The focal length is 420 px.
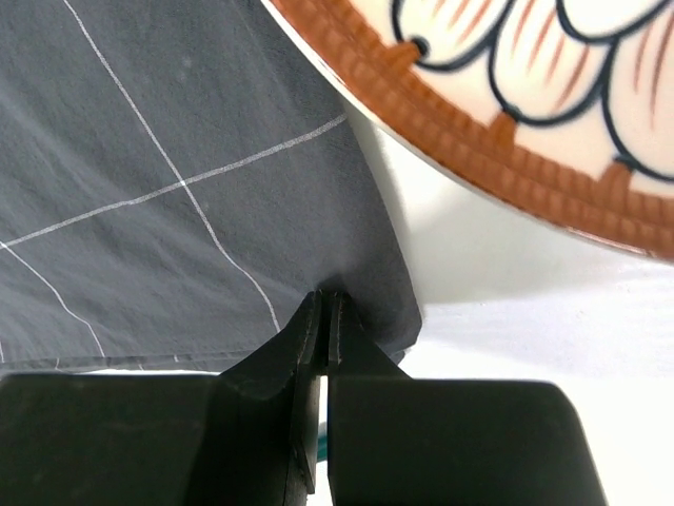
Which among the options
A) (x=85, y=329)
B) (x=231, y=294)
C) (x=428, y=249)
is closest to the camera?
(x=428, y=249)

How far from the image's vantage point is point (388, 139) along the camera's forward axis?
0.107 metres

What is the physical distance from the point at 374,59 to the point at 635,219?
0.052 m

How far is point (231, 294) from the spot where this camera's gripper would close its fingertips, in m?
0.037

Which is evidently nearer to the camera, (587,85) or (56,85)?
(587,85)

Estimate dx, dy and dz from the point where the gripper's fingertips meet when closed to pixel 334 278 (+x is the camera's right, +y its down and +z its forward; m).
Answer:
(0.002, -0.010, -0.015)

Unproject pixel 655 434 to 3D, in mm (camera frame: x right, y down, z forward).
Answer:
(106, 63, 140)

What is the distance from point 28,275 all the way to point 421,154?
0.636 ft

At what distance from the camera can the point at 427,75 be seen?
7.1cm

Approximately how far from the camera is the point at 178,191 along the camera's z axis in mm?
136

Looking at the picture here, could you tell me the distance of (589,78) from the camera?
0.073 m

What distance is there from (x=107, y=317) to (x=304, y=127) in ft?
0.451

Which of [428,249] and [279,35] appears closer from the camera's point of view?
[279,35]

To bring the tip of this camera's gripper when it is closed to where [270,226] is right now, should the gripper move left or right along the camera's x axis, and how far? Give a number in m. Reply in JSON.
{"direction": "left", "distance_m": 0.019}

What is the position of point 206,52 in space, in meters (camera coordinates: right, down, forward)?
(-0.037, -0.052, 0.108)

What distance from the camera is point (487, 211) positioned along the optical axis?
113 mm

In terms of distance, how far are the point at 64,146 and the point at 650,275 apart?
0.184 m

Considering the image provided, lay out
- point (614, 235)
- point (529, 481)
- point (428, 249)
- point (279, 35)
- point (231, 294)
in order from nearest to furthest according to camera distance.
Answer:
point (529, 481) < point (614, 235) < point (279, 35) < point (428, 249) < point (231, 294)

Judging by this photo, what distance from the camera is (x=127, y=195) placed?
14.3 centimetres

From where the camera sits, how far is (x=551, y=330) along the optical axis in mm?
128

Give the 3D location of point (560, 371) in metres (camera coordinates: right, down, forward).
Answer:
(0.071, 0.040, 0.137)

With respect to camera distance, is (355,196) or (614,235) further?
(355,196)

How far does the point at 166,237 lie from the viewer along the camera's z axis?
148 millimetres

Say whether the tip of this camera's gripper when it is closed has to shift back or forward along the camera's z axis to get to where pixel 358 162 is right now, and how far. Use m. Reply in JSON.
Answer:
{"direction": "back", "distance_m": 0.037}

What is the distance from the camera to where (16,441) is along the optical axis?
3.0 cm

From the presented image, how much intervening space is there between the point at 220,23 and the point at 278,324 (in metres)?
0.100

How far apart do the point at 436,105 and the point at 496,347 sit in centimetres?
9.6
